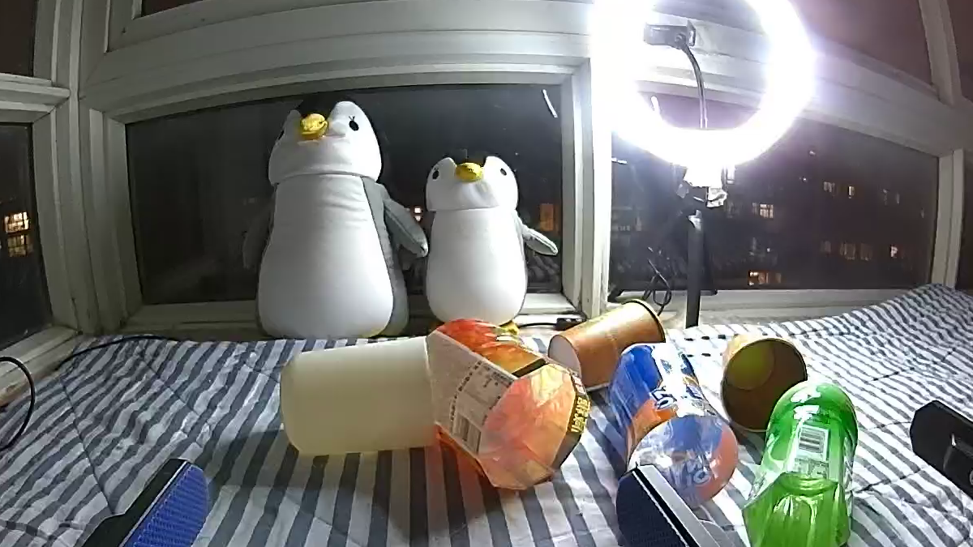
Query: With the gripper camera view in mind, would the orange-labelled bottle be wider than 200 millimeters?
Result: no
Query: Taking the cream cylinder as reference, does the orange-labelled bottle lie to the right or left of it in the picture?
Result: right
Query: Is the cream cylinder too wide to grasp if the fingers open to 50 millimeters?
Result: yes
